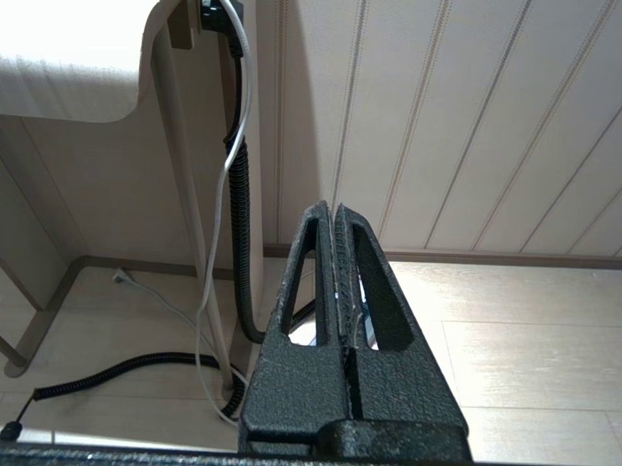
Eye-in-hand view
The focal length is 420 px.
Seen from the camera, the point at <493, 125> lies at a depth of 80.9 centimeters.
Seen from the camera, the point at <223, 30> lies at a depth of 38.4 centimeters.
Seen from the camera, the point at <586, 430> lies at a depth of 86.8 centimeters.
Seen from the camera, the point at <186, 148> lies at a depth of 39.4 centimeters.
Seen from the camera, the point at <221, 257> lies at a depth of 99.3 centimeters.
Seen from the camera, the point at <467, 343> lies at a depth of 96.3 centimeters.
